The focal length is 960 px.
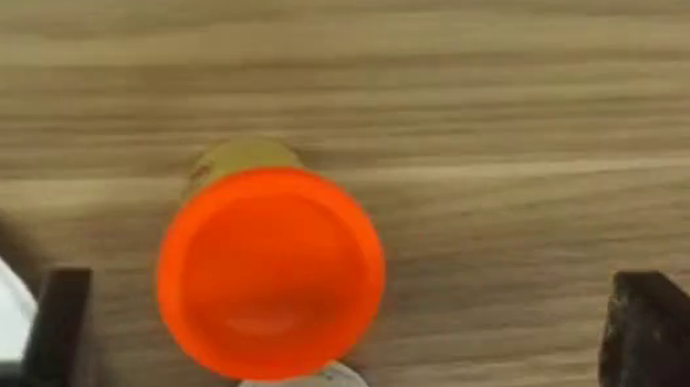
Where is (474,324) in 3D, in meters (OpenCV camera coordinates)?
(0.037, 0.039, 0.295)

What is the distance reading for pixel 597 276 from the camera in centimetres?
29.7

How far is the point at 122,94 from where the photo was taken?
0.252 m

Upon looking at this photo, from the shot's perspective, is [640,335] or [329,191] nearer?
[640,335]

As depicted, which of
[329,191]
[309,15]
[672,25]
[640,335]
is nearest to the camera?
[640,335]

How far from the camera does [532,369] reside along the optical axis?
304 millimetres

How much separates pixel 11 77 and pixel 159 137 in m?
0.043

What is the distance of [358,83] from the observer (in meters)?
0.264

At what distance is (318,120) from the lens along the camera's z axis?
0.265 metres

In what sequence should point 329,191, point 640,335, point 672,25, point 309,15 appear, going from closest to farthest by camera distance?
point 640,335
point 329,191
point 309,15
point 672,25

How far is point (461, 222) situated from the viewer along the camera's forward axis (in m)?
0.283

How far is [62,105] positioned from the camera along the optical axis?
25.0cm

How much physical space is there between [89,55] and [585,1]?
5.20 inches

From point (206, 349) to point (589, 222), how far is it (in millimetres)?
126

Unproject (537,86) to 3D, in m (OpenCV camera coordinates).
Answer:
(0.051, -0.029, 0.274)

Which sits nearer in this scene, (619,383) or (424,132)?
(619,383)

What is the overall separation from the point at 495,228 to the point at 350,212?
0.268ft

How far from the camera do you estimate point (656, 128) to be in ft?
0.932

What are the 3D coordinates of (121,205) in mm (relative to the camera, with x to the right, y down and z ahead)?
(-62, 4, 262)

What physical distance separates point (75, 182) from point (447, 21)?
0.109 meters

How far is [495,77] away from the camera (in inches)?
10.65

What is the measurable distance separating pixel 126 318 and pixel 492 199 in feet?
0.361

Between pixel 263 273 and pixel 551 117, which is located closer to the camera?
pixel 263 273
